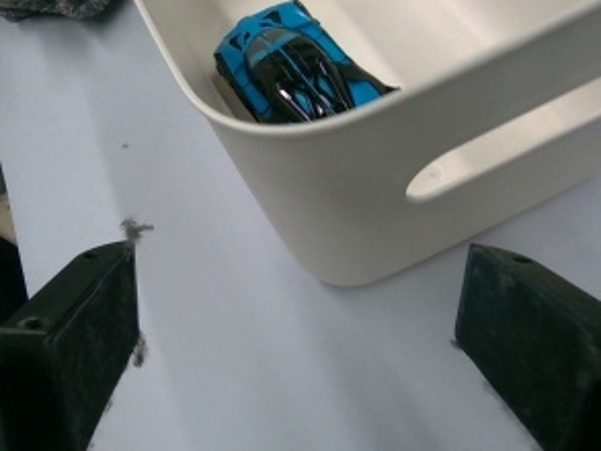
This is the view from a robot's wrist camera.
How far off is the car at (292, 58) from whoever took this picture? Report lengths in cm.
26.2cm
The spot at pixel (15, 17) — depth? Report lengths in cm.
38.5cm
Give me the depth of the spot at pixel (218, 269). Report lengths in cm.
25.4cm
